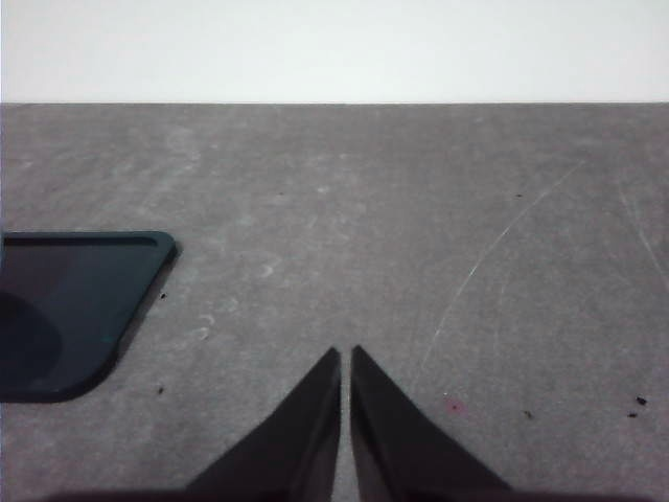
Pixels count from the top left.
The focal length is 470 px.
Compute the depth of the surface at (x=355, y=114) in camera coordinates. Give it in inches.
25.1 inches
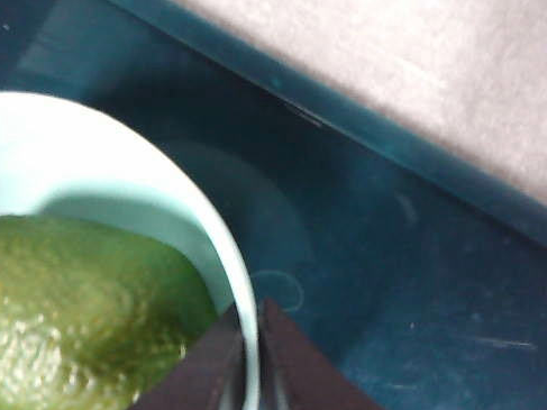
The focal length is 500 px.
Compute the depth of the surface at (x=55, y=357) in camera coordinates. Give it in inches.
4.6 inches
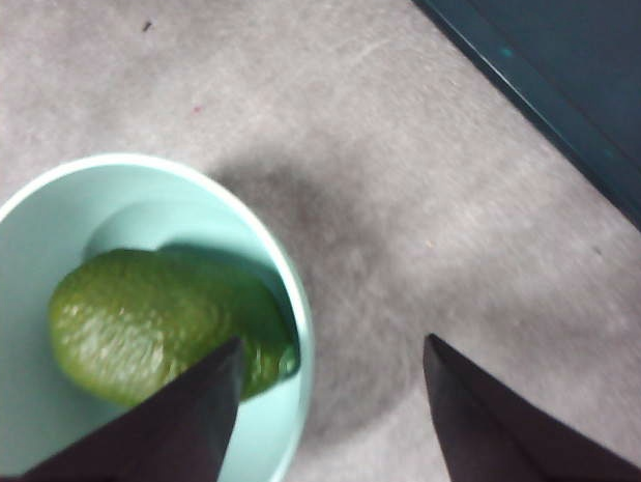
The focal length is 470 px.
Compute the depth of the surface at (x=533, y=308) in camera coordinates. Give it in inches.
6.6 inches
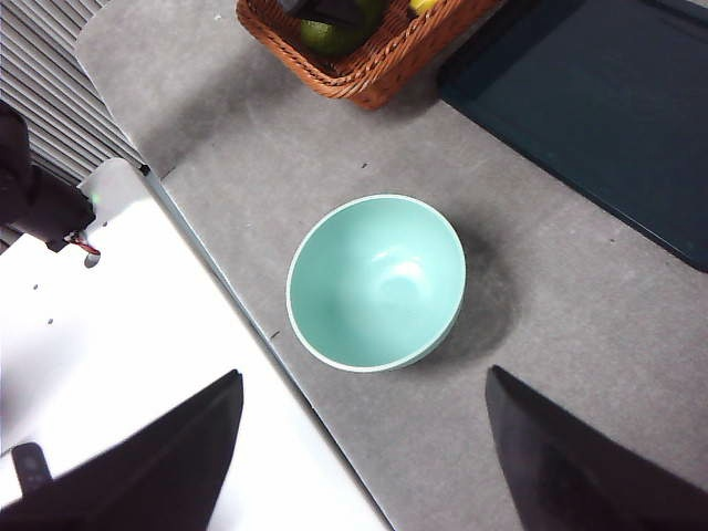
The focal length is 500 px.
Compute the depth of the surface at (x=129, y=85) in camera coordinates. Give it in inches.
23.0 inches
